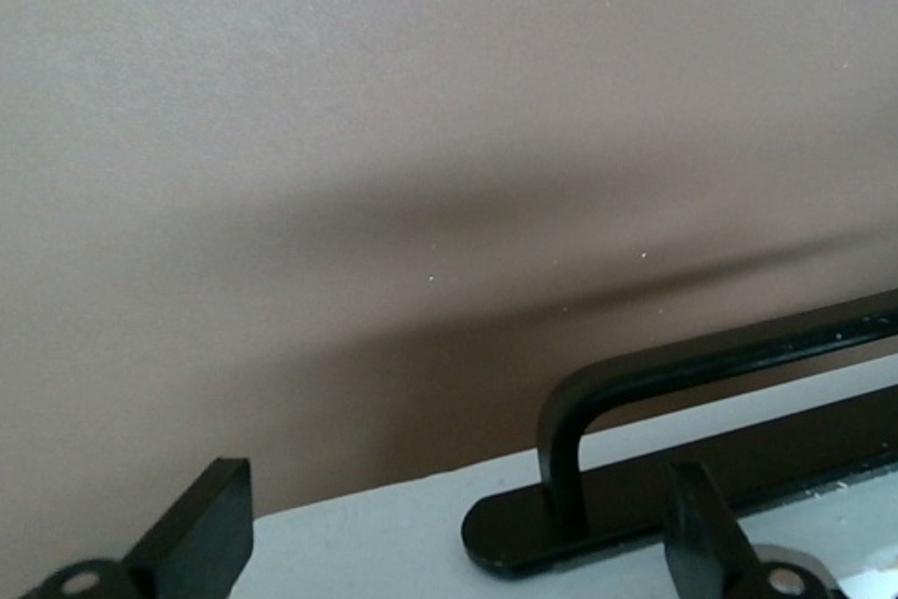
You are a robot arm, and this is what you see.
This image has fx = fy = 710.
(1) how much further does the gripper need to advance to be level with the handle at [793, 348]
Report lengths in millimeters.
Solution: roughly 20mm
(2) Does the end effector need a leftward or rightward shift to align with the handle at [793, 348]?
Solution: right
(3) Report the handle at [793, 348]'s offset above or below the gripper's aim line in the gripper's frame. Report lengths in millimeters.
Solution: up: 25mm
